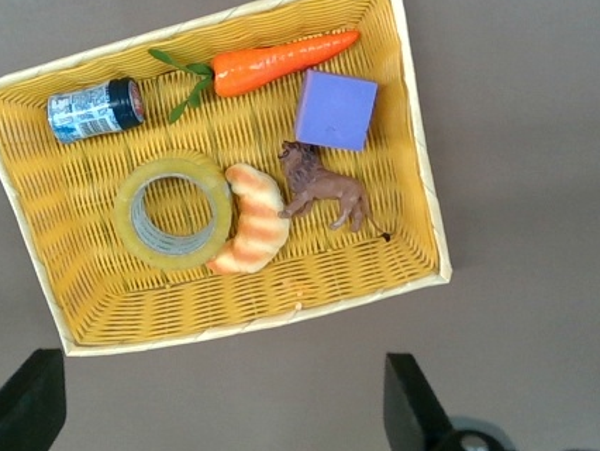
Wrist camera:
For someone standing behind the camera and facing the same way, is the small bottle seen at column 110, row 107 to their right or left of the croissant?
left
From the wrist camera's view, which side of the tape faces away from the gripper: left or right?
left
Would taping a card over the right half of the image leave the small bottle seen at column 110, row 107 mostly uncovered?
yes
If this photo were printed on thin paper and viewed through the back against a light, would the tape appear to the right or left of the croissant?
right
